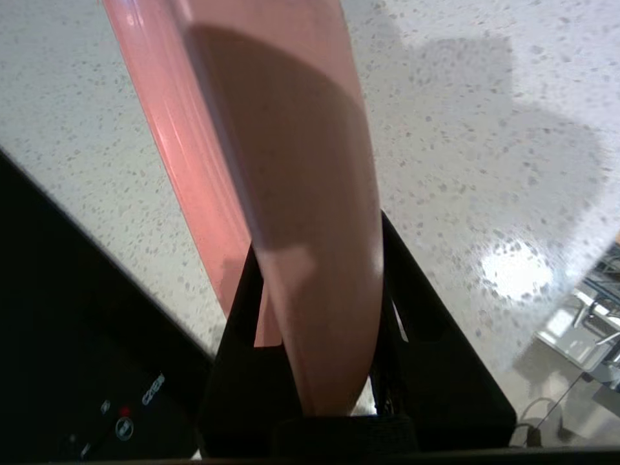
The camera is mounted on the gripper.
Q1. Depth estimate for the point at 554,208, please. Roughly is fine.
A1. Its depth is about 21 cm.

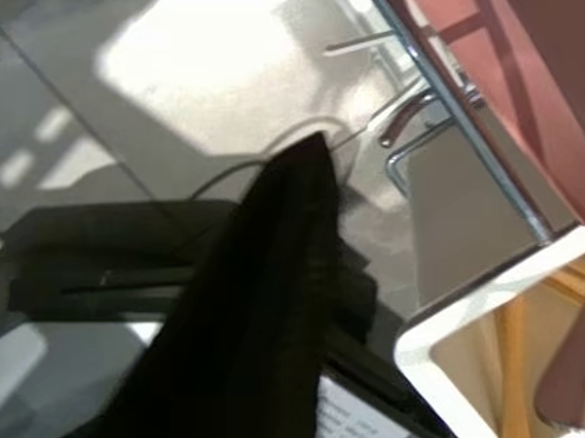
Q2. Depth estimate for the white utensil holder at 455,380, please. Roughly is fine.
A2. Its depth is about 29 cm.

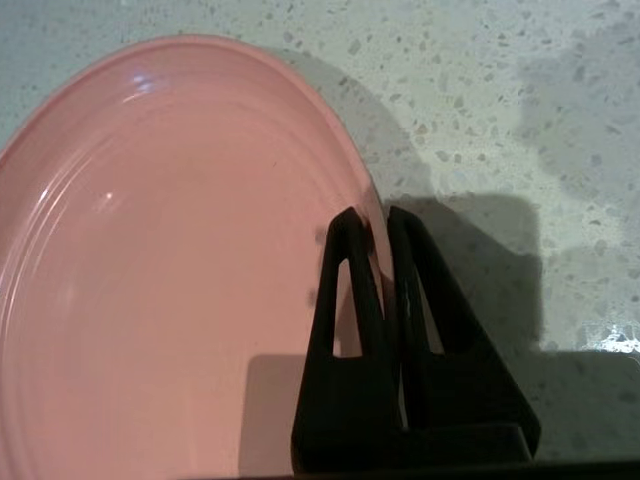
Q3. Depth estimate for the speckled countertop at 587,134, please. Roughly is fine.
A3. Its depth is about 13 cm.

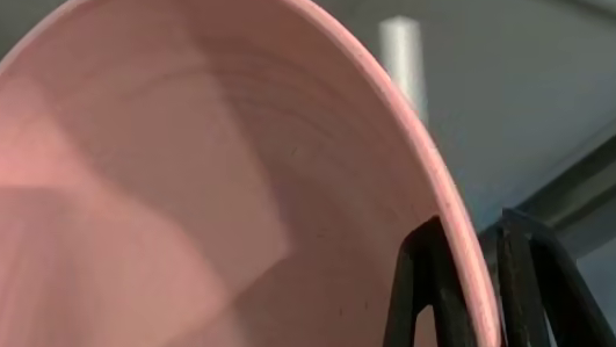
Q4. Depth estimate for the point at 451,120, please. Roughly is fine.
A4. Its depth is about 74 cm.

